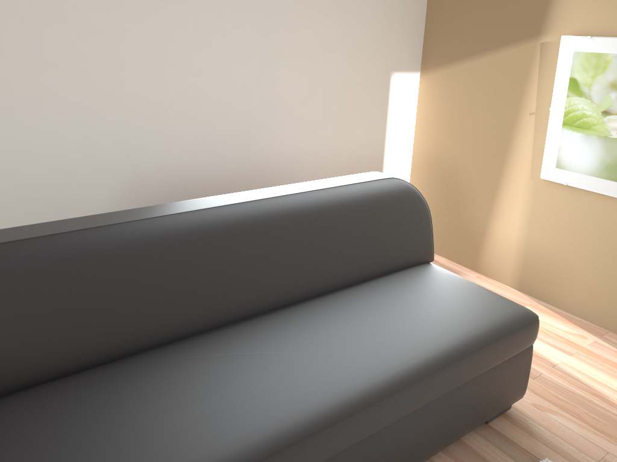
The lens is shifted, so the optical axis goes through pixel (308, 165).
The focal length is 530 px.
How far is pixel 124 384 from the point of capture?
1550 mm

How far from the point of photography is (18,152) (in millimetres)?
2339

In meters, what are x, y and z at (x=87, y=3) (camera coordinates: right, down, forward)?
(-0.99, -0.72, 2.37)

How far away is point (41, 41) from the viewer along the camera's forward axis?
7.54 ft

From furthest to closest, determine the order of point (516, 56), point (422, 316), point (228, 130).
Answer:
point (516, 56) → point (228, 130) → point (422, 316)

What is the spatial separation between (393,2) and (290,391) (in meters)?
2.66

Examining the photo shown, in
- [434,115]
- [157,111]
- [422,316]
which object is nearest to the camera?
[422,316]

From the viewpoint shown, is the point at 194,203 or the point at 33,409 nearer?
the point at 33,409

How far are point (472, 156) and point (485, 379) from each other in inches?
70.6

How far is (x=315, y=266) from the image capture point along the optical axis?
2.14 meters

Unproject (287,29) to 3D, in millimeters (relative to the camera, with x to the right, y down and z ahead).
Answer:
(-119, -778, 3035)

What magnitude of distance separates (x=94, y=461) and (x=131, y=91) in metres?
1.72

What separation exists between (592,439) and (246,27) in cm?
247

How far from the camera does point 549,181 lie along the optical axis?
3090 millimetres

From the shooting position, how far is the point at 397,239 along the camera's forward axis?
2425 mm

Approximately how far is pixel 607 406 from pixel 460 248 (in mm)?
1467

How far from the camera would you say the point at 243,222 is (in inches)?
79.8

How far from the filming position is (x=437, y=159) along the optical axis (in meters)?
3.74

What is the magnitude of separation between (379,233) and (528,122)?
1.38 m

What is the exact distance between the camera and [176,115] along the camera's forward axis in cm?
274

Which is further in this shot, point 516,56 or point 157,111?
point 516,56

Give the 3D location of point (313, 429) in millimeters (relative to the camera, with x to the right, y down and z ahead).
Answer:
(14, 718, 1441)
